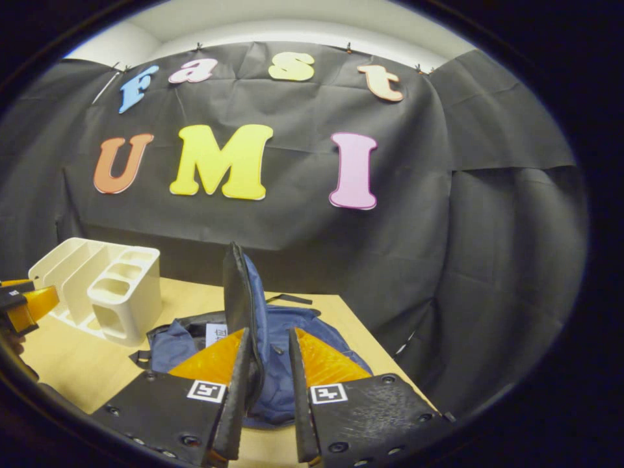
Looking through the camera, the point at (x=208, y=184) is about 64.4 centimeters away.
In this image, the depth of the point at (x=415, y=164) is roughly 71.3 centimeters.
Looking through the camera, the point at (x=405, y=305) is about 75.7 centimeters away.
The point at (x=447, y=224) is at a depth of 70.6 centimeters.
The point at (x=189, y=169) is at a depth of 62.8 centimeters.
Seen from the camera, the point at (x=364, y=338) lies at a depth of 51.1 centimeters.
